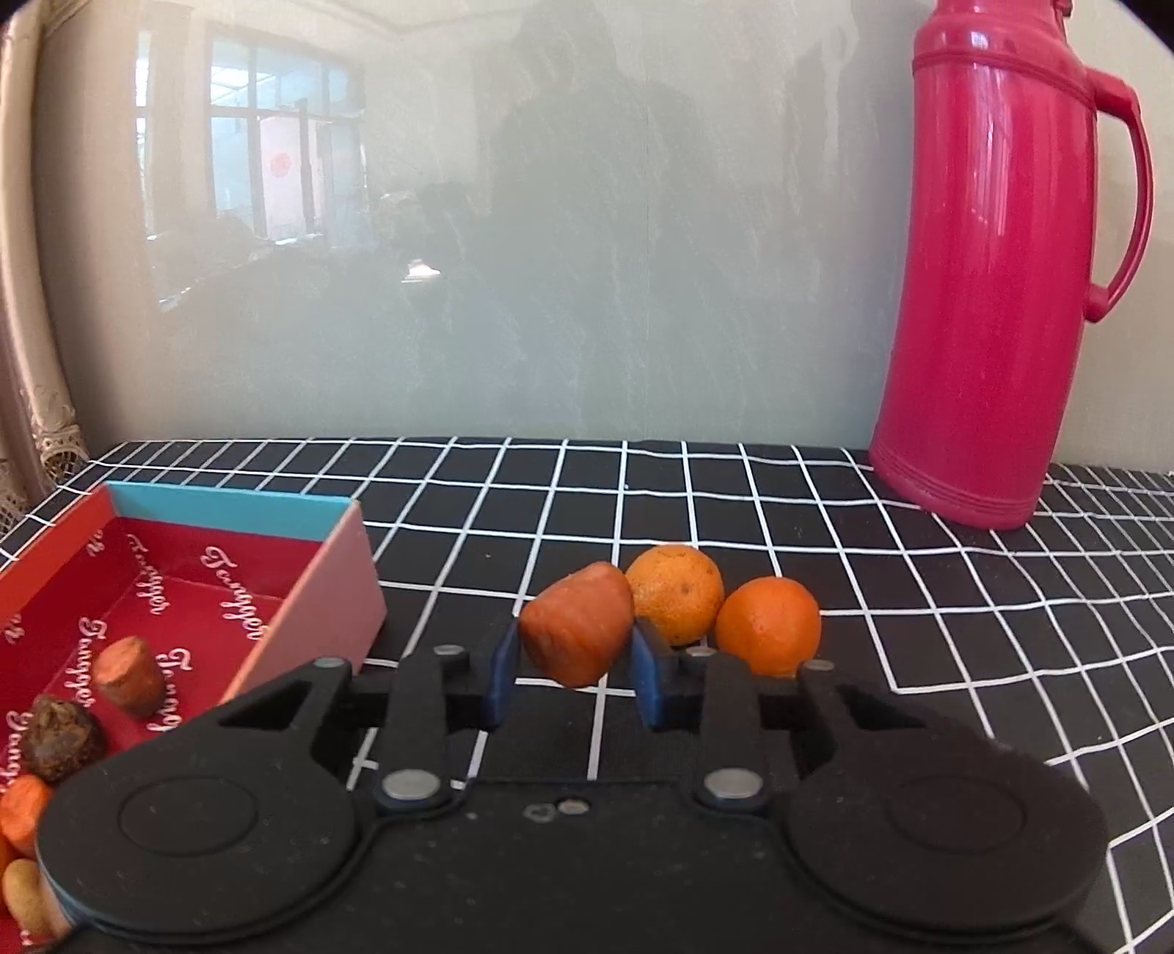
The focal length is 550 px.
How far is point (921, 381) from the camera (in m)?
0.272
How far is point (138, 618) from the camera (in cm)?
20.2
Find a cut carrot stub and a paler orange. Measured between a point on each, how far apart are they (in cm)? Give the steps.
Cut carrot stub: pixel (131, 674), depth ≈ 14.6 cm
Paler orange: pixel (676, 591), depth ≈ 19.0 cm
Gap in the image plane ≈ 20.4 cm
Depth gap = 19.0 - 14.6 = 4.4 cm
Total distance = √(gap in the image plane² + depth gap²) = √(20.4² + 4.4²) = 20.9 cm
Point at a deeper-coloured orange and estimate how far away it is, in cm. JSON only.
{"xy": [767, 624], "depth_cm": 17.3}
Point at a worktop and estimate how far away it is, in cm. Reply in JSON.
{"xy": [734, 506], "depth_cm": 29.1}
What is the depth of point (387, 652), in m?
0.203
